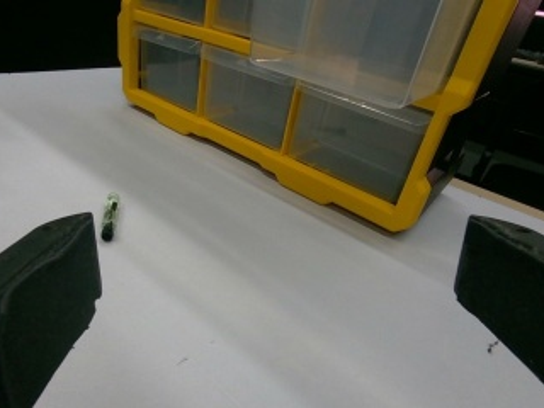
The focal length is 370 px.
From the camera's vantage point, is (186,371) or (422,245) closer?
(186,371)

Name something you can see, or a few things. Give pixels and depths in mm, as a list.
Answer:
- organizer [311,109]: 337 mm

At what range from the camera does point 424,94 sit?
0.776 feet

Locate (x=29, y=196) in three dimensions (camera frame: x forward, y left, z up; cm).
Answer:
(27.2, 18.8, 0.6)

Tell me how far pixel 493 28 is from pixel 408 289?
6.99 inches

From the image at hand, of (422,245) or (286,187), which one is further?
(286,187)

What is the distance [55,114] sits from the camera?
0.413 metres

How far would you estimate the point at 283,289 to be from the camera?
243 millimetres

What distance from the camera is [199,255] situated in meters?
0.255

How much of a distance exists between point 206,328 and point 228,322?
0.014m

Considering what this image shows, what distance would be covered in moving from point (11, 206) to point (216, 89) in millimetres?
230

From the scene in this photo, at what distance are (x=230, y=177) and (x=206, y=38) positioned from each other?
146 mm

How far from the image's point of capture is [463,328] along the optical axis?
0.247 m

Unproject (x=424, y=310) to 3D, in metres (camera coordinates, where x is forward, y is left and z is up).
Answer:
(0.254, -0.101, -0.071)

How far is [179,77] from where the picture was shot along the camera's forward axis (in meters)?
0.424

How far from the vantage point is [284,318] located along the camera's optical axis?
22.2 cm

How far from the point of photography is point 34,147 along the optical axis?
339 mm

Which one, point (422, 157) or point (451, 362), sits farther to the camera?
point (422, 157)
